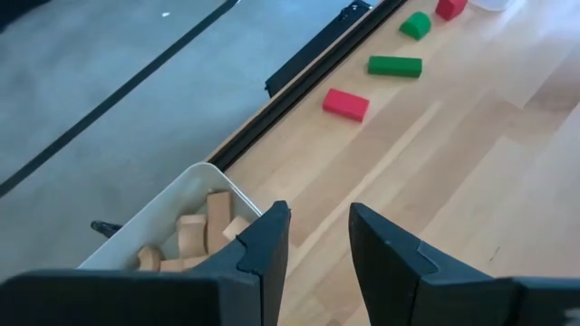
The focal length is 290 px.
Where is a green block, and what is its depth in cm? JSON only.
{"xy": [390, 66], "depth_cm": 42.9}
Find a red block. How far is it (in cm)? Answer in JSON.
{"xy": [343, 103], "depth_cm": 41.4}
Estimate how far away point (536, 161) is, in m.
0.364
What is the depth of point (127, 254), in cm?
34.0
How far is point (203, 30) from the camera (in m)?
1.696
